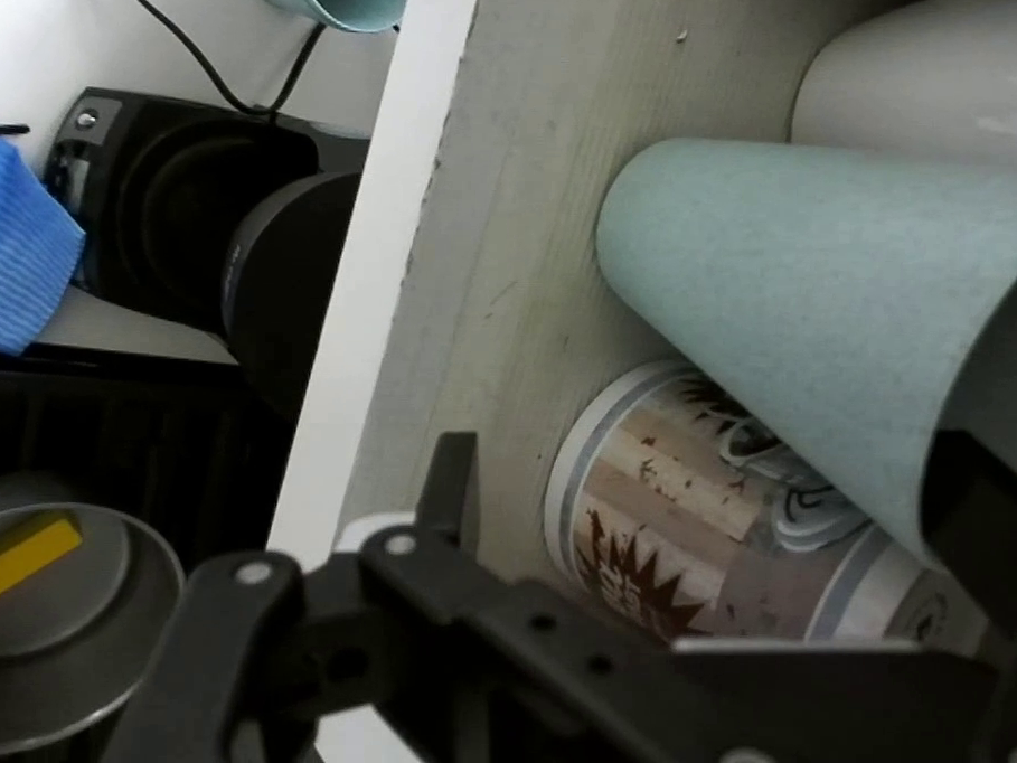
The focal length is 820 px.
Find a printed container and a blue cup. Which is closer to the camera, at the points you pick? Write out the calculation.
Printed container: at (712, 506), depth ≈ 23.0 cm
Blue cup: at (855, 303), depth ≈ 16.0 cm
Compare the depths: 16.0 < 23.0
Closer: blue cup
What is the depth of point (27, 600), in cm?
63.1
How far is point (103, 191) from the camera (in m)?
0.575
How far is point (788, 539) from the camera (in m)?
0.215
